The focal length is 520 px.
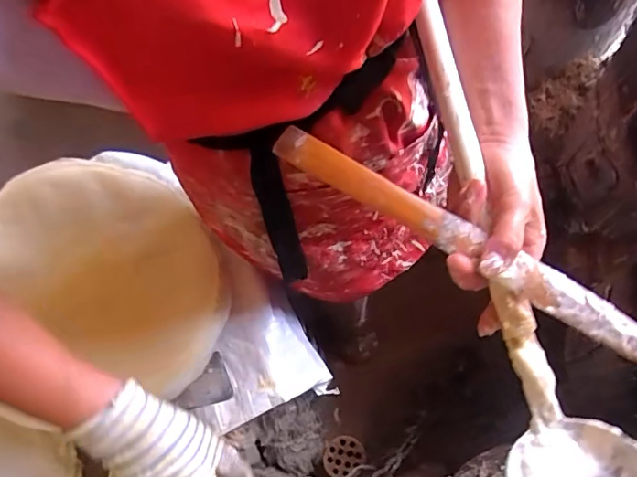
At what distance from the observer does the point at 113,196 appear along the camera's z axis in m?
0.801

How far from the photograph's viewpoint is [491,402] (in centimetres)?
132.6

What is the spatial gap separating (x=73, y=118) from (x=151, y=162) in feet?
2.011

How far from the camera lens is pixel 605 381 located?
78.0 centimetres

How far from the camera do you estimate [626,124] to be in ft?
2.896

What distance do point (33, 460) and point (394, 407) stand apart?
2.717 ft

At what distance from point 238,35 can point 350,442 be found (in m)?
1.108

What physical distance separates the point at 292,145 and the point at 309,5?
105 millimetres

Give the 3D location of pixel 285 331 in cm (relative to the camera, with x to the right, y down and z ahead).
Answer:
(-4.7, 14.2, 78.1)

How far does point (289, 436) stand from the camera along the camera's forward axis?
1.255m

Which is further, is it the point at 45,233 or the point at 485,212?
the point at 45,233

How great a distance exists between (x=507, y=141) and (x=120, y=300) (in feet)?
1.802

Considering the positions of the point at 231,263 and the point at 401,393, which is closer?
the point at 231,263

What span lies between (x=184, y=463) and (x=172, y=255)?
16.10 inches

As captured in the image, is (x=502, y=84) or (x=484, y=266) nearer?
(x=484, y=266)

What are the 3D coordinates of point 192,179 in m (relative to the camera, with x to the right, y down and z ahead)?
(-0.125, -0.058, 0.553)

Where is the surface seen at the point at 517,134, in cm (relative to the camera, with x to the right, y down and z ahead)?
(14.6, -7.5, 37.2)

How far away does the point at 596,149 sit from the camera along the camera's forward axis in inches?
39.25

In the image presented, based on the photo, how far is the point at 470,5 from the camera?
1.291ft

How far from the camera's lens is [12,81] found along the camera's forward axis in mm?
270

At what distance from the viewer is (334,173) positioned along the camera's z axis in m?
0.373

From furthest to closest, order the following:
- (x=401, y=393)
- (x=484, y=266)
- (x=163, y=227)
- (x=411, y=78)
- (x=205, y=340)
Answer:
1. (x=401, y=393)
2. (x=163, y=227)
3. (x=205, y=340)
4. (x=411, y=78)
5. (x=484, y=266)

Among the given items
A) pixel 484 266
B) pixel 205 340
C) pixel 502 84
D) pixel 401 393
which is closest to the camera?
pixel 484 266
